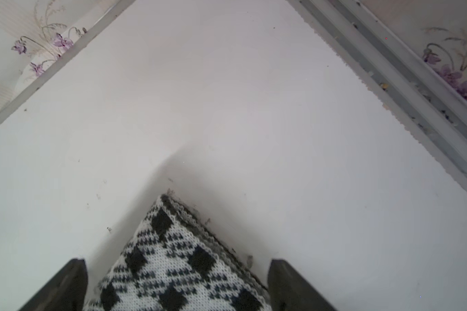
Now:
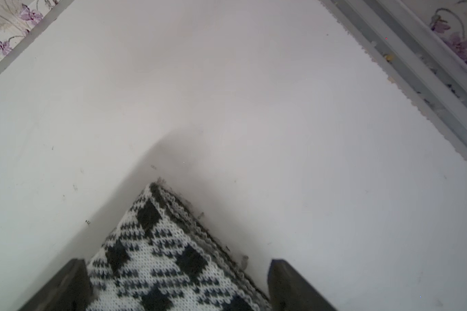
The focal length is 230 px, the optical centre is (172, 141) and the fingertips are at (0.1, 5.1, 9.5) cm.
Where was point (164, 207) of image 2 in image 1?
[174, 214]
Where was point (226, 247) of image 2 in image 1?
[232, 249]
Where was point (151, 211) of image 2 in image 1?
[163, 218]
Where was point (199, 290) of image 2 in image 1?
[210, 286]
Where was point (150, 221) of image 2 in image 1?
[163, 227]
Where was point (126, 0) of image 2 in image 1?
[148, 32]
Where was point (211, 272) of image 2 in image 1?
[219, 269]
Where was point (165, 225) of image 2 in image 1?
[177, 229]
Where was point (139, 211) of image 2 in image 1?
[152, 219]
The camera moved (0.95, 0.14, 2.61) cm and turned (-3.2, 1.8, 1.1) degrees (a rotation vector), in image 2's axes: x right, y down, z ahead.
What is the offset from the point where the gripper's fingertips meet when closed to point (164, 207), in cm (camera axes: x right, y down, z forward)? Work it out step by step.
In image 1: (174, 214)
Lens distortion: small
Corrected for the turn = (174, 214) rotated by (3.2, -1.8, -1.1) degrees = (168, 200)
Disparity in y = 200 − 207 = -7 px, too small to triangulate
Depth ≈ 17.5 cm
Right of the camera ≈ -0.6 cm
Down from the camera ≈ 4.7 cm
Offset = (right, down, depth) − fingertips = (-0.6, 4.7, 17.5) − (0.1, 5.1, 9.5) = (-0.7, -0.4, 8.0) cm
Would closing now pinch that exact spot? no
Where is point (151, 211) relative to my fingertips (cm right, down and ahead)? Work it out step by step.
In image 1: (163, 218)
Lens distortion: small
Corrected for the turn = (163, 218) rotated by (3.2, -1.8, -1.1) degrees = (157, 204)
Disparity in y = 204 − 211 = -7 px, too small to triangulate
Depth ≈ 17.5 cm
Right of the camera ≈ -1.6 cm
Down from the camera ≈ 5.0 cm
Offset = (right, down, depth) − fingertips = (-1.6, 5.0, 17.5) − (0.1, 5.1, 9.5) = (-1.7, -0.1, 8.0) cm
Would closing now pinch that exact spot? no
